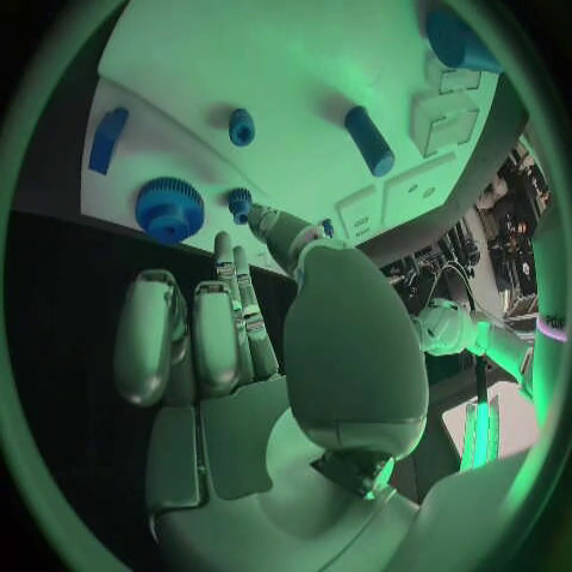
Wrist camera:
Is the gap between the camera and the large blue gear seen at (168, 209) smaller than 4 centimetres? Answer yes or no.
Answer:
no
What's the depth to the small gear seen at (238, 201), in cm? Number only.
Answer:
12.2
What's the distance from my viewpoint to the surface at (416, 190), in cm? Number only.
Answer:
16.1
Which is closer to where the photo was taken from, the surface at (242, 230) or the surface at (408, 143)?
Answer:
surface at (408, 143)
